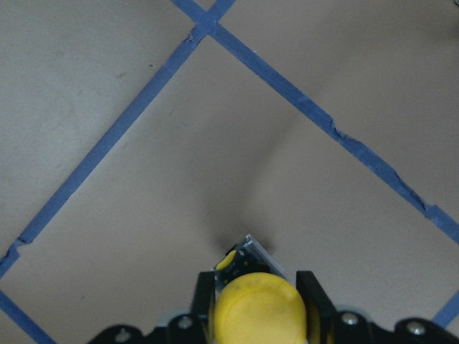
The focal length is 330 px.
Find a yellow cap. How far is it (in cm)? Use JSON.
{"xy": [260, 309], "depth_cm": 13.7}
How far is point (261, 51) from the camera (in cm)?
21.8
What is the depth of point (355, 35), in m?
0.21
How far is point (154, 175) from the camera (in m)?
0.23
